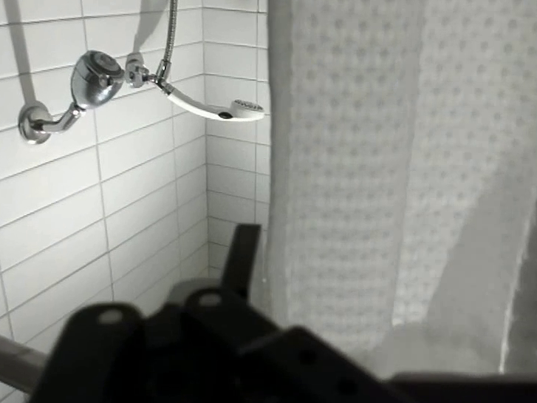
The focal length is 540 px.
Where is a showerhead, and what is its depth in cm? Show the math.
Location: (99, 72)
Opposite edges: (77, 106), (110, 57)
Apparent size = sqrt((110 - 77)^2 + (106 - 57)^2) = 59 px
True size ≈ 9.0 cm
Depth = focal length * true size / apparent size = 540 * 9.0 / 59 = 82.4 cm
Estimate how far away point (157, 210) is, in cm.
120.9
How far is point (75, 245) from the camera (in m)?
0.997
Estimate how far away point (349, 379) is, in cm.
8.5
